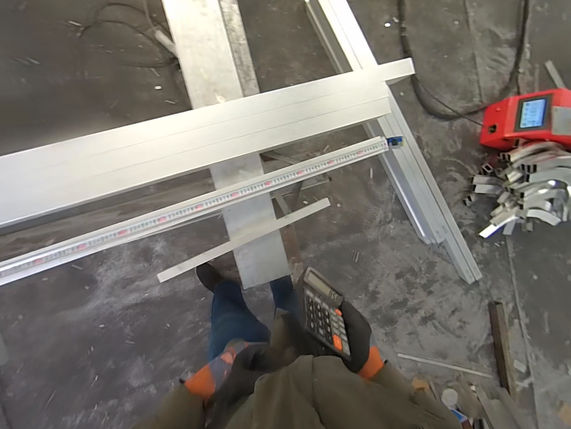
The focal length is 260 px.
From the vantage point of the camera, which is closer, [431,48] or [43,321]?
[43,321]

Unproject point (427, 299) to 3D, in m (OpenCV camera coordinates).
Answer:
(0.857, 0.514, 1.566)

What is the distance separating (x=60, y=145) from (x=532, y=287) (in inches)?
97.72

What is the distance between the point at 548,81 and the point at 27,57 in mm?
2821

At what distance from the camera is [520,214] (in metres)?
1.415

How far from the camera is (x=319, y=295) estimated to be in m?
0.485

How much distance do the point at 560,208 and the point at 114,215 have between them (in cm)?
212.0

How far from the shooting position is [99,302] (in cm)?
117.7

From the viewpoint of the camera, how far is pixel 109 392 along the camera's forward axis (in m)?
1.203

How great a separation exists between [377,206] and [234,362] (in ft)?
4.145

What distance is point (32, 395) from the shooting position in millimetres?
1112

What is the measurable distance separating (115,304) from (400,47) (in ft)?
6.610

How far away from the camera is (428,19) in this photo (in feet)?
5.077

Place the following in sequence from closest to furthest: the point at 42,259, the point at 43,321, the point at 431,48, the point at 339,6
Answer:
1. the point at 42,259
2. the point at 43,321
3. the point at 339,6
4. the point at 431,48

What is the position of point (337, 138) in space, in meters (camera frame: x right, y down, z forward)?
(0.286, -0.416, 1.417)

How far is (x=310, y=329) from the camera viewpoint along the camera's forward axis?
40.1cm

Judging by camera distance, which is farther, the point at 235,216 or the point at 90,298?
the point at 90,298

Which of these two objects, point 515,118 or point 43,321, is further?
point 515,118

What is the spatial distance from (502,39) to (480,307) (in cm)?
167.6

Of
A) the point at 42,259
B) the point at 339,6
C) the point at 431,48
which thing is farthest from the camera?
the point at 431,48

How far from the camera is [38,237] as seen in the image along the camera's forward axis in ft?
2.218

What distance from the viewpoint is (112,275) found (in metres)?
1.204

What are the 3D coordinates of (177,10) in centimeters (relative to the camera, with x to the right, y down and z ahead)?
(-29.6, -55.8, 70.9)
